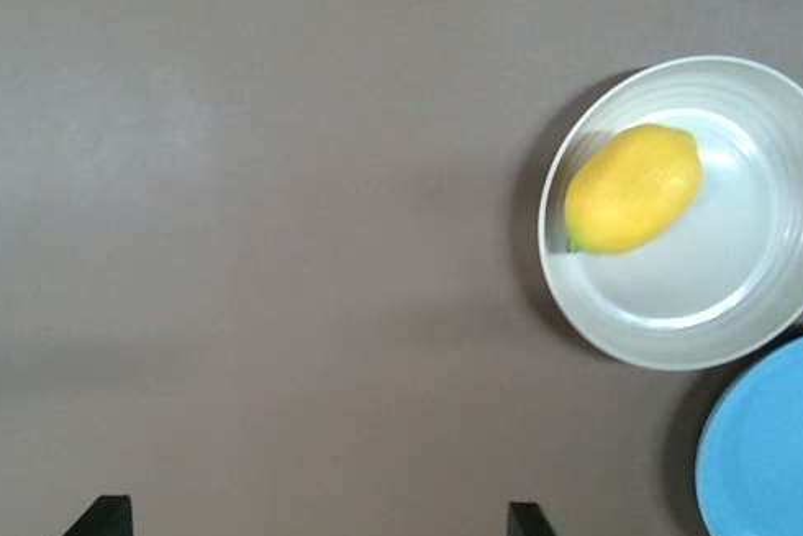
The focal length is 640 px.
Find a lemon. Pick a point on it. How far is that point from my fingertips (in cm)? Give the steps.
Where the fingertips would meet: at (320, 532), depth ≈ 16.4 cm
Lemon: at (633, 187), depth ≈ 36.0 cm
Ahead = object depth - fingertip depth = 36.0 - 16.4 = 19.6 cm
Right of the fingertips ≈ 16.5 cm
Down from the fingertips ≈ -12.2 cm
Straight-line distance = √(ahead² + right² + down²) = √(19.6² + 16.5² + (-12.2)²) = 28.4 cm
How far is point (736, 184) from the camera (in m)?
0.41
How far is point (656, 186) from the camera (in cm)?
35.8
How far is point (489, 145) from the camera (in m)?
0.41
